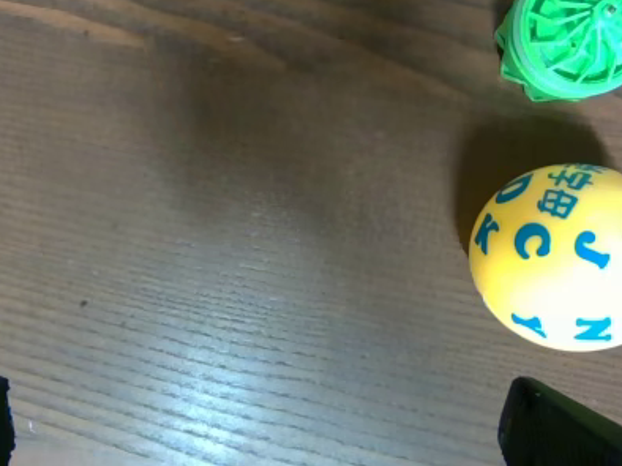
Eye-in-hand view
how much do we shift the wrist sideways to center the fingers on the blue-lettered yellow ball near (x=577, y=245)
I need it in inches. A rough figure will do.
right 4
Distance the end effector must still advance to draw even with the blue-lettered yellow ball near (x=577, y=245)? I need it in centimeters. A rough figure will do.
7
